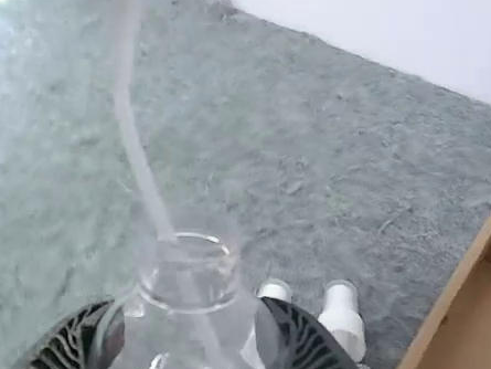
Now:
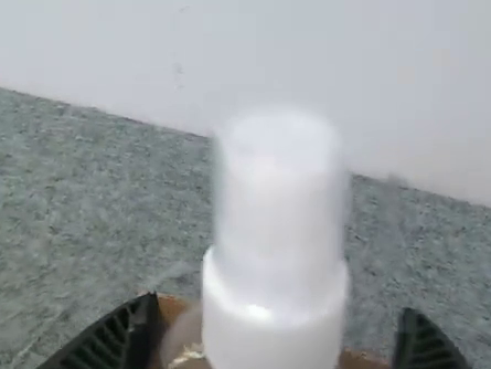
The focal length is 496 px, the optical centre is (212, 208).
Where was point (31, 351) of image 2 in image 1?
[391, 224]
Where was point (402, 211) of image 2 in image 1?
out of view
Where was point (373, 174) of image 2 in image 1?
out of view
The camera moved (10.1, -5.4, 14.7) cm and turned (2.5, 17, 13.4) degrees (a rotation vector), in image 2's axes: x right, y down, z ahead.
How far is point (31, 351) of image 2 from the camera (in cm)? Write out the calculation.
Same point in image 1: (391, 224)
Lens distortion: small
With the camera's turn undone = (391, 224) rotated by (-2.5, -17, -13.4) degrees = (239, 221)
Parallax in x = 239 - 31 = 208 px
Pixels from centre = 239 - 212 = 27 px
Depth = (focal length * move right - pixels from centre * move ahead) / parallax = (496 * 10.1 - 27 * 14.7) / 208 = (5009.6 - 396.9) / 208 = 4612.7 / 208 = 22.2 cm
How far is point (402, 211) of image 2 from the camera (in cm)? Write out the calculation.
Same point in image 1: out of view, so can't triangulate
Depth ~ 29.8 cm
